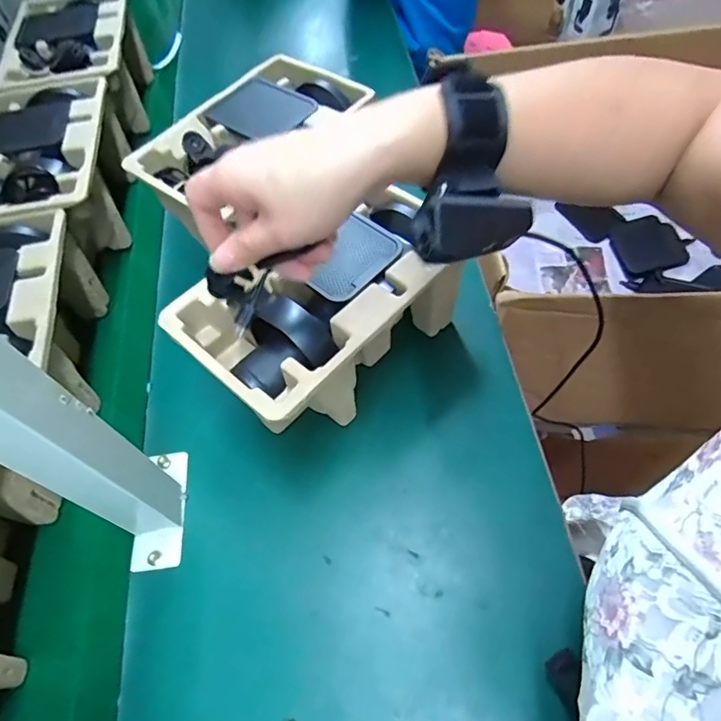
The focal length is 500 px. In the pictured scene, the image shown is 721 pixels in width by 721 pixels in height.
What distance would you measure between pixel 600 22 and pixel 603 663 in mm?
2442

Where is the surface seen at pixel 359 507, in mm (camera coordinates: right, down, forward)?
(0, 123, 405)

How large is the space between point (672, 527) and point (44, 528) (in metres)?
0.475

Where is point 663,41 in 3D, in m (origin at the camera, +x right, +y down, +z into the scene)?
(0.385, -0.398, 0.663)

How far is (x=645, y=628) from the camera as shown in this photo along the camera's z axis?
207 mm

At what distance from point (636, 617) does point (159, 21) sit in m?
1.564

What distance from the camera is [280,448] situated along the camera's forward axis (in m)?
0.437

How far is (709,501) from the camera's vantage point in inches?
7.92

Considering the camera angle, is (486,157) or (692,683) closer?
(692,683)

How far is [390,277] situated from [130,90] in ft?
1.732

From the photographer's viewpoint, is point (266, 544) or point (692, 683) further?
point (266, 544)

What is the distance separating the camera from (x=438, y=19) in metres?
0.931

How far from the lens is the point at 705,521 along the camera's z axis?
201mm

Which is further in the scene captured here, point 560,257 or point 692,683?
point 560,257

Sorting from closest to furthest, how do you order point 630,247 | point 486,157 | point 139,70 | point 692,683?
point 692,683 → point 486,157 → point 630,247 → point 139,70

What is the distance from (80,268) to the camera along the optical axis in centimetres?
53.6

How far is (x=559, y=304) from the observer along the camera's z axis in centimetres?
47.3

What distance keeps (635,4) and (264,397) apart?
2575mm

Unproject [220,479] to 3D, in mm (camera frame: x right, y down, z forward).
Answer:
(-120, 105, 432)

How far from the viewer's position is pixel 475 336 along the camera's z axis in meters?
0.491

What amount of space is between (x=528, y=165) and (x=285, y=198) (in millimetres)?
145

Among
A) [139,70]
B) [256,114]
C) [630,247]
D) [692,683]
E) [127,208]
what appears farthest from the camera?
[139,70]

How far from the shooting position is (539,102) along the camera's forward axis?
0.275 metres
